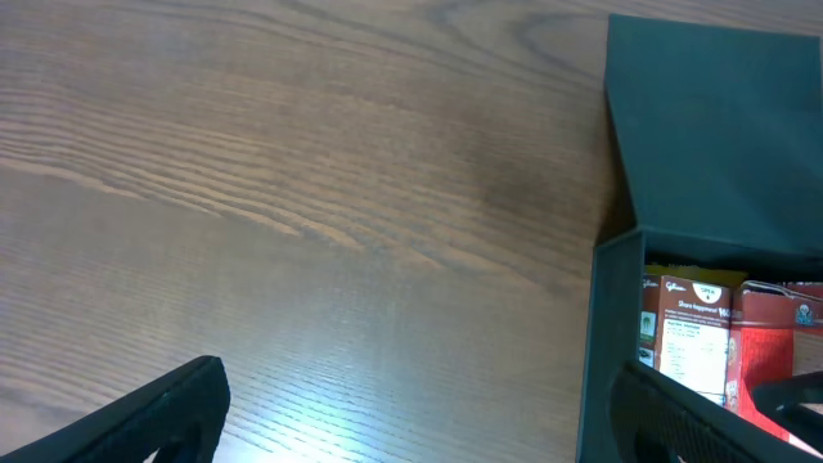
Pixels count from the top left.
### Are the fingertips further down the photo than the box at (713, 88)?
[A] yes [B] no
[A] yes

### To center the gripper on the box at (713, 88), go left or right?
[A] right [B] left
[A] right

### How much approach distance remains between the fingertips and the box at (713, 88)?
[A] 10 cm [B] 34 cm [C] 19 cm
[B] 34 cm

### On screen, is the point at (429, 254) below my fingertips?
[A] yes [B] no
[B] no

